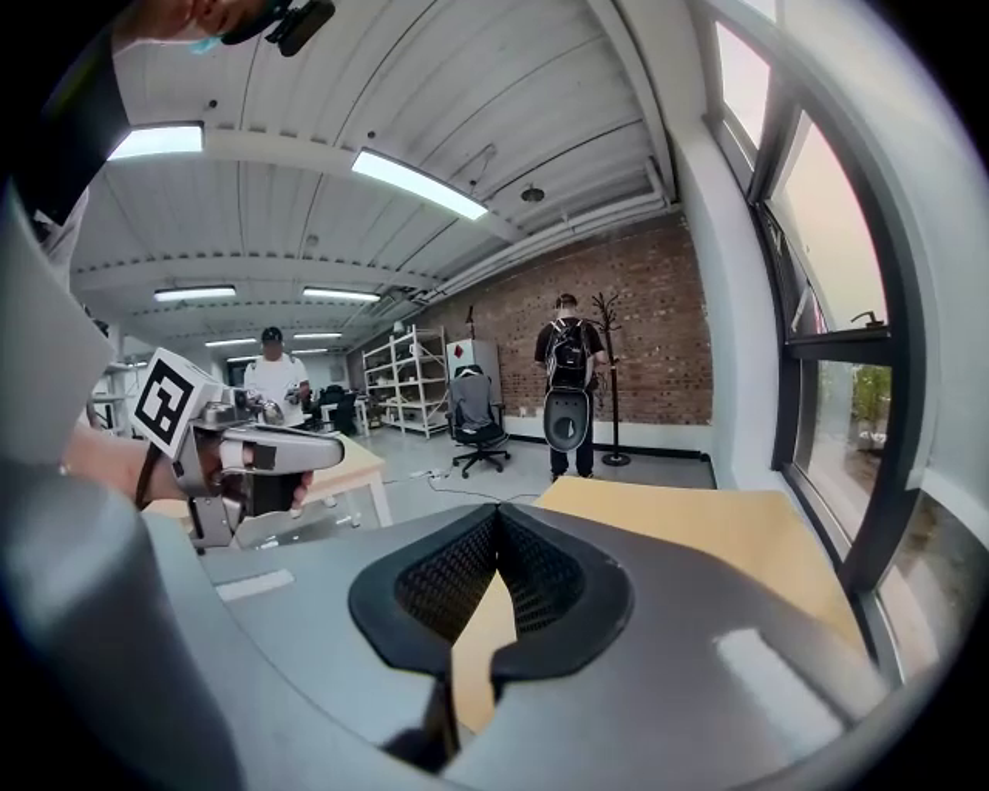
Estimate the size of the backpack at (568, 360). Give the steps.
Real size: about 48.4 cm
Edges: (568, 325), (568, 388)
Size in pixels = 388 - 325 = 63 px
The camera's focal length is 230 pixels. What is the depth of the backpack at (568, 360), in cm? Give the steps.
Depth = focal length * real size / size in pixels = 230 * 48.4 / 63 = 176.7 cm
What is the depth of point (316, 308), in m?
4.231
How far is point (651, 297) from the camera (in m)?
2.077
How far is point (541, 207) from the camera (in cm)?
230.0
